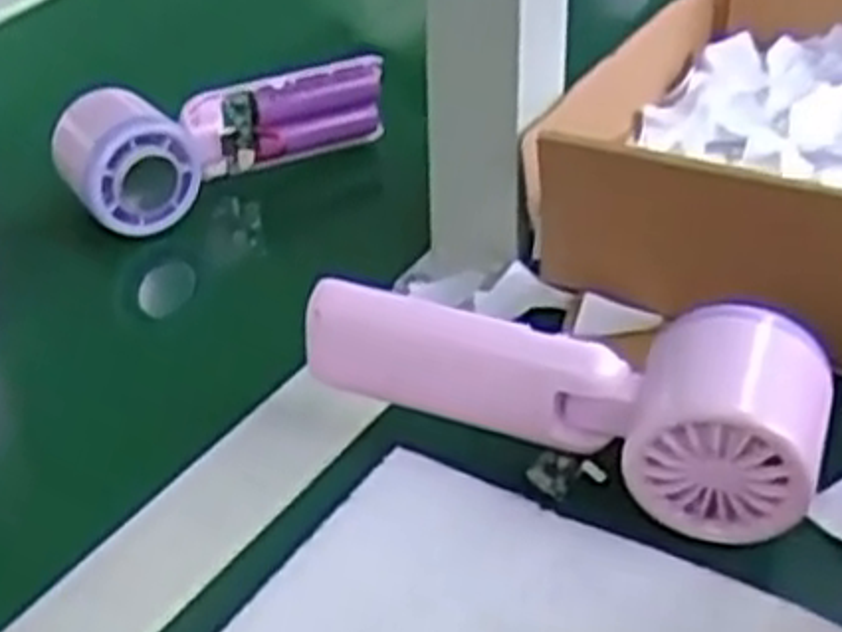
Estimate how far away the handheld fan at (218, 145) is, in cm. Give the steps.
Edge pixels: (55, 168), (383, 126)
Physical size ≈ 16.1 cm
Size in the image = √((383 - 55)² + (168 - 126)²) = 331 px
Focal length ≈ 1280 px
Depth = focal length × physical size / size in the image = 1280 × 16.1 / 331 = 62.3 cm
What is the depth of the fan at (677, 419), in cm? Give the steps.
Edge pixels: (311, 372), (834, 403)
Physical size ≈ 17.3 cm
Size in the image = √((834 - 311)² + (403 - 372)²) = 524 px
Depth = focal length × physical size / size in the image = 1280 × 17.3 / 524 = 42.3 cm
